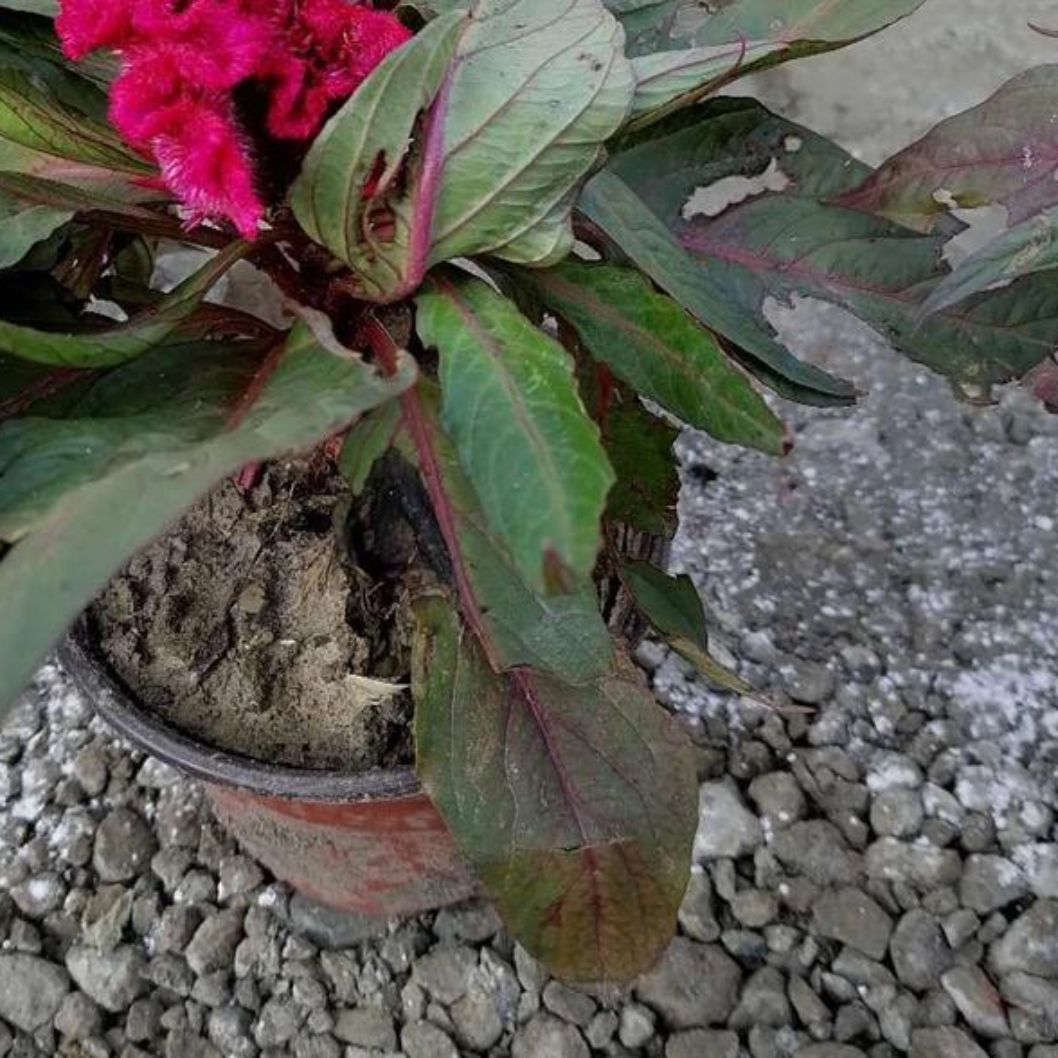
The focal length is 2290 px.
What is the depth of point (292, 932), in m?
0.660
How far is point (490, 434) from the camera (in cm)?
45.0
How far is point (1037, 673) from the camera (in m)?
0.715
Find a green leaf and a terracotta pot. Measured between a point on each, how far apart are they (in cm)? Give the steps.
Green leaf: pixel (547, 753), depth ≈ 52.8 cm
Terracotta pot: pixel (312, 808), depth ≈ 57.9 cm
Difference across the image ≈ 6.0 cm
Depth difference = 57.9 - 52.8 = 5.1 cm
Total distance = √(difference across the image² + depth difference²) = √(6.0² + 5.1²) = 7.9 cm
